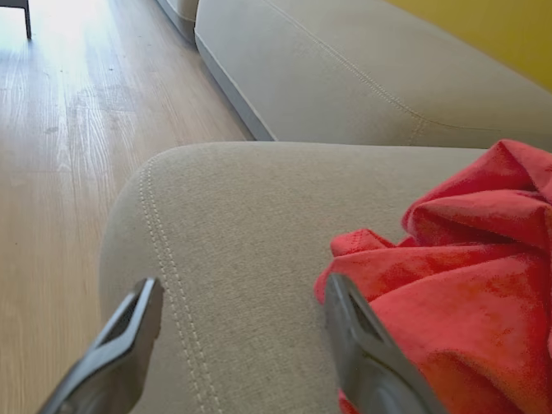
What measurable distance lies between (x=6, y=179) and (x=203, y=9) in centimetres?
86.0

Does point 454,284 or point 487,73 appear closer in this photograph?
point 454,284

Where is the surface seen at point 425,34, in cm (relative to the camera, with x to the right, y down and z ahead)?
(31.8, -37.0, 90.8)

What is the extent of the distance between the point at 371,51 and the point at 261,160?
1.637 ft

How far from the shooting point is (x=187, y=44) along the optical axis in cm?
156.9

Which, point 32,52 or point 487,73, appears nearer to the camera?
point 487,73

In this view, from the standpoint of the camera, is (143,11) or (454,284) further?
(143,11)

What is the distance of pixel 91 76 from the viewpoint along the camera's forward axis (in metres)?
1.177

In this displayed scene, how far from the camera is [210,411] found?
186 millimetres

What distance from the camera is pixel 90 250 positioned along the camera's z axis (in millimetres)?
669

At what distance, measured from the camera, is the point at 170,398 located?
0.202 metres

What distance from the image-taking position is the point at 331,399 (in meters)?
0.182

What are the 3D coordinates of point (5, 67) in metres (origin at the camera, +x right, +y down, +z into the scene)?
(-0.764, -0.395, 1.085)

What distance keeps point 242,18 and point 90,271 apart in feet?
2.449

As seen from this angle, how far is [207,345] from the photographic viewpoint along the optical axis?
0.209 m

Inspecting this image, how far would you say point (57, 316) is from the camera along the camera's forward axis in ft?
1.842

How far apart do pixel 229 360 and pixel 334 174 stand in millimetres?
177

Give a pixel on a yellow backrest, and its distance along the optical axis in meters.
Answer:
(537, 24), 0.939 meters

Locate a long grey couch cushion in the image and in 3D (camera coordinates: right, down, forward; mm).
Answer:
(355, 66), at (131, -233, 697)
